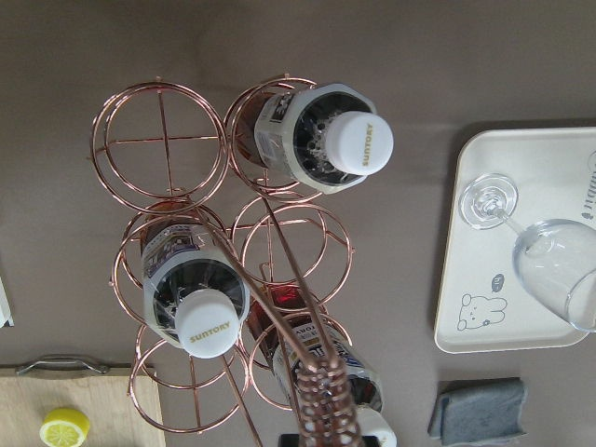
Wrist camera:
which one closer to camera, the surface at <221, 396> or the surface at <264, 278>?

The surface at <264, 278>

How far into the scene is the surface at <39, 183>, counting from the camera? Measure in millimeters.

About 468 mm

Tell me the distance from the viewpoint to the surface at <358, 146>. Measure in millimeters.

About 241 mm

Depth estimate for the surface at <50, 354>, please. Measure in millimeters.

About 565 mm

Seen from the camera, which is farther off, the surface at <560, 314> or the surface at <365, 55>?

The surface at <365, 55>

